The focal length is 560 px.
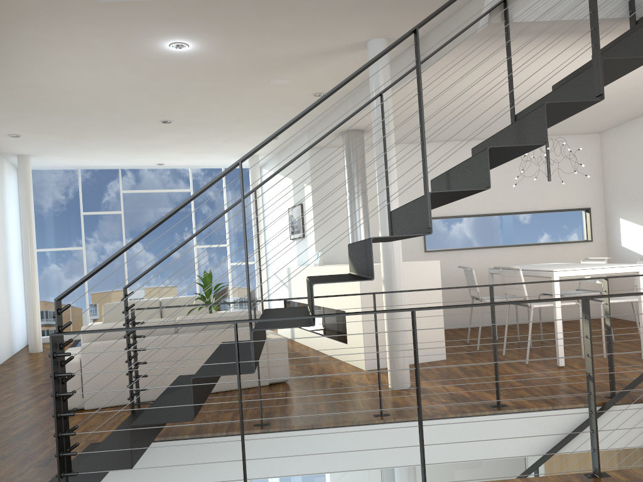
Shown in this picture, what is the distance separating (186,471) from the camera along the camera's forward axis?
3058 mm

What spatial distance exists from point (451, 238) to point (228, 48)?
3.77 meters

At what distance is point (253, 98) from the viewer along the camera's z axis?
5035mm

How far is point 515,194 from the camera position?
21.6ft

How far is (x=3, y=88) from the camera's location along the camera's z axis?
4346mm

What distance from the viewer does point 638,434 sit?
3192mm

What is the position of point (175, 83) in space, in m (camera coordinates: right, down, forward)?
(-1.17, -1.39, 4.47)

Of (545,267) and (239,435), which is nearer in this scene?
(239,435)

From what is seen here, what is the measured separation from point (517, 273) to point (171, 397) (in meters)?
2.95

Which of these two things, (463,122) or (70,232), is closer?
(463,122)

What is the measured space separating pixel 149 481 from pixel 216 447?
0.41 m

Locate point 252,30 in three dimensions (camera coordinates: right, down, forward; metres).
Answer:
(-0.44, -1.44, 3.55)

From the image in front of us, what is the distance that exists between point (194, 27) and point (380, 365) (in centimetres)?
284

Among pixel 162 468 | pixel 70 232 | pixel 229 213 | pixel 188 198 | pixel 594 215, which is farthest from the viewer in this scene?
pixel 229 213

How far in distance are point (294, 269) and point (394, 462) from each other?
131 inches

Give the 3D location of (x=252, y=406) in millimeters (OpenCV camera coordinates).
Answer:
(-448, 973, 3592)

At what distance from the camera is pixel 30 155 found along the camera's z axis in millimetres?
6796

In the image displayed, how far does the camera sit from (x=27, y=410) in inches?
152

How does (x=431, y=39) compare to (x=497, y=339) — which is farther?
(x=497, y=339)

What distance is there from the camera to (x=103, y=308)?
6.39 metres

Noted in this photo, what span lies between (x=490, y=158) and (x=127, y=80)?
3.05m

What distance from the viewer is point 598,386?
11.6ft

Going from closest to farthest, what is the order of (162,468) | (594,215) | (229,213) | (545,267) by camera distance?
(162,468), (545,267), (594,215), (229,213)
